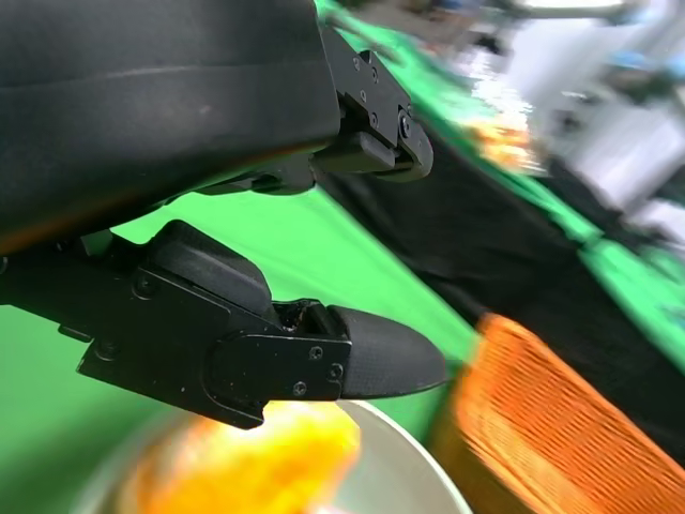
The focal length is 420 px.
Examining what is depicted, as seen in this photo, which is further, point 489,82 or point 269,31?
point 489,82

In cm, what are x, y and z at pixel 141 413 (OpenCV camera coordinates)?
(-12.8, 9.6, 25.4)

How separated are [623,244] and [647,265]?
7.6 centimetres

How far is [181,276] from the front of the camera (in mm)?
74

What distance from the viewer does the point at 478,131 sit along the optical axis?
83.8 cm

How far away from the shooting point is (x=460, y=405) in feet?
1.029

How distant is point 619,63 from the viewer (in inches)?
43.80

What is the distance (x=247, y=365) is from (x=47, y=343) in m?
0.243

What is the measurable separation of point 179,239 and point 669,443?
1.046 meters

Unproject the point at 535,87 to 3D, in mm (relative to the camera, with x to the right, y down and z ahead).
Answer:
(670, -613, 1498)

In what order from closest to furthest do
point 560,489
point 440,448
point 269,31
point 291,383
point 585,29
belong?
point 269,31
point 291,383
point 440,448
point 560,489
point 585,29

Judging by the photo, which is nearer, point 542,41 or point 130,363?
point 130,363

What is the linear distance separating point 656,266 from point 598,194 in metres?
0.240

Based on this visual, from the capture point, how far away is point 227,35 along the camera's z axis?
0.054 metres

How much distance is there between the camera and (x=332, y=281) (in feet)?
1.435

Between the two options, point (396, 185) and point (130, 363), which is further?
point (396, 185)

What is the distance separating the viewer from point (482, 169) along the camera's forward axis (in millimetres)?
807

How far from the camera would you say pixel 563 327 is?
84.2 centimetres

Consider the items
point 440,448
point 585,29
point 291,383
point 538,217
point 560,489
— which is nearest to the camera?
point 291,383

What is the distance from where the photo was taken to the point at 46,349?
0.251m

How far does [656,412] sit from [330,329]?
97.7cm

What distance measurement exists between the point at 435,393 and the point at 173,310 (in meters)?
0.379

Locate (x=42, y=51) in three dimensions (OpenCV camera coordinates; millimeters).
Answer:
(-30, -20, 41)
